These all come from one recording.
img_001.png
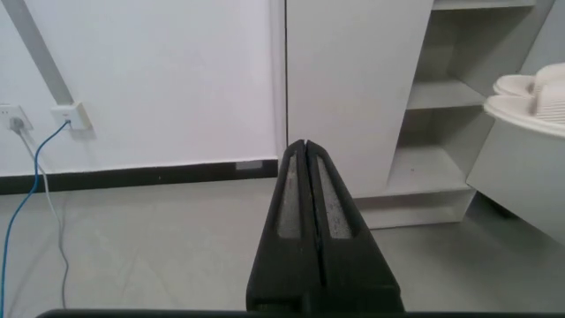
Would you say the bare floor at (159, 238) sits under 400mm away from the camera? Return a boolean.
False

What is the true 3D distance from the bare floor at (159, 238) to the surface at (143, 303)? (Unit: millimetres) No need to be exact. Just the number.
145

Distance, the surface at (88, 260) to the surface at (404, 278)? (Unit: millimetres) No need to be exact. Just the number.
678

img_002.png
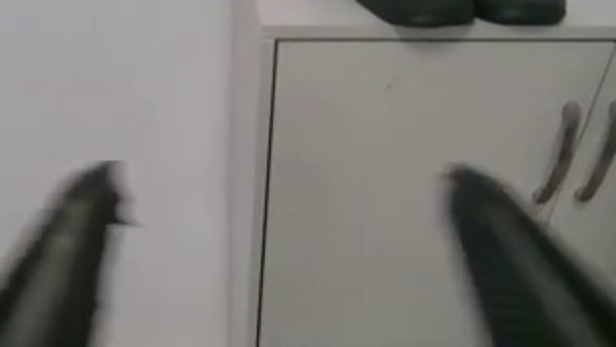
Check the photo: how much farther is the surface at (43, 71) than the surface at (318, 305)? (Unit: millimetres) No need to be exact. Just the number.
95

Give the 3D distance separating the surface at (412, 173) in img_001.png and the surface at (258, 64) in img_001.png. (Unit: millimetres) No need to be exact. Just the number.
424

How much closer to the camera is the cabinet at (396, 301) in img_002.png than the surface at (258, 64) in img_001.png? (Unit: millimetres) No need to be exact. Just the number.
116

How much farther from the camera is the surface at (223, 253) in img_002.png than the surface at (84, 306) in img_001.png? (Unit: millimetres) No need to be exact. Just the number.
196

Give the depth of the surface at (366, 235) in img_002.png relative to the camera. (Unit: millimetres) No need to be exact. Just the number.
463

